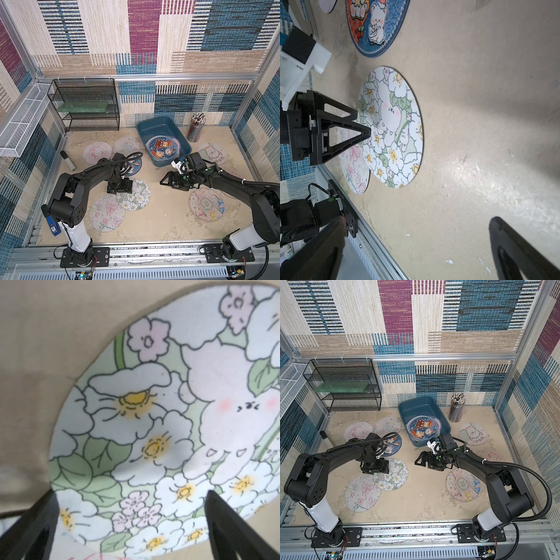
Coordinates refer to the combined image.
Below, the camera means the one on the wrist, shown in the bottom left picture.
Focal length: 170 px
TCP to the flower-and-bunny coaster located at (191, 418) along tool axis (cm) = 1.2
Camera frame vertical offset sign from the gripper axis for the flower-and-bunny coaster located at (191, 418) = up
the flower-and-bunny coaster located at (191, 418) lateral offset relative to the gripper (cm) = right by 2.7
